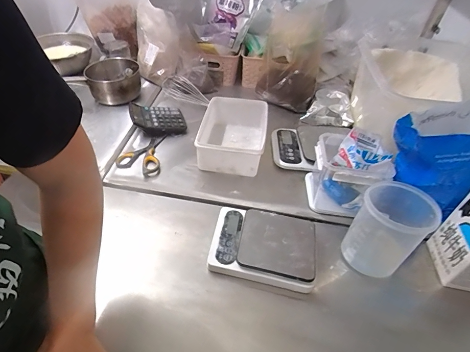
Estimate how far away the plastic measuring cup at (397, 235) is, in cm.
49.5
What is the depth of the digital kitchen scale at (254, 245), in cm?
53.9
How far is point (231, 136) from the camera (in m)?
0.705
